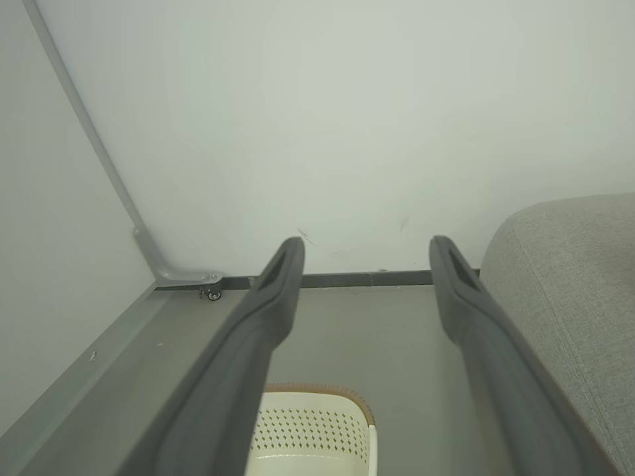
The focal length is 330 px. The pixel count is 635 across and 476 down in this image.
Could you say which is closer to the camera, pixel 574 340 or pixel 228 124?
pixel 574 340

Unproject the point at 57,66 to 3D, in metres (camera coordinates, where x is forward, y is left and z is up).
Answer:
(0.853, 0.622, 0.410)

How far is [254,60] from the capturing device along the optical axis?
2.350 feet

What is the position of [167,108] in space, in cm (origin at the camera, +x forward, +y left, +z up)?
(83.1, 35.2, 30.5)

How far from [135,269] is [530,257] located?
3.324ft

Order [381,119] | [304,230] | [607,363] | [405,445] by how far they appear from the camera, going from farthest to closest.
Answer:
[304,230] > [381,119] > [405,445] > [607,363]

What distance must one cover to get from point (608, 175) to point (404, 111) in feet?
1.444

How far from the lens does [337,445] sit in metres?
0.547

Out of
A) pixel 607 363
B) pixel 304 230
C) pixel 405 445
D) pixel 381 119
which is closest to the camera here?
pixel 607 363

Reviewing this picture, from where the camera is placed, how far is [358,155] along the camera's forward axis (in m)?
0.752

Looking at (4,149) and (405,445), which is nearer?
(405,445)

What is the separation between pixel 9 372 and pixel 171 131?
625 mm

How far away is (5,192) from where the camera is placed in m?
0.726

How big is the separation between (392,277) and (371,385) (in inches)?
12.77

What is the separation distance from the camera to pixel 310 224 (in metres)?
0.886

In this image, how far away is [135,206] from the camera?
1016 mm

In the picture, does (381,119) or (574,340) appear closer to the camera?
(574,340)

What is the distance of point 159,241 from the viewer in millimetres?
1063

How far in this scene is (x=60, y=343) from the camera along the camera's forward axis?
30.80 inches

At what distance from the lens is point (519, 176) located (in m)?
0.670

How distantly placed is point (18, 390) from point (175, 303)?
44.0cm

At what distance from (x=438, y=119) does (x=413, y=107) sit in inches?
2.22

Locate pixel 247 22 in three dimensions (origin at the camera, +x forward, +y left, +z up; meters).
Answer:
(0.683, 0.135, 0.421)
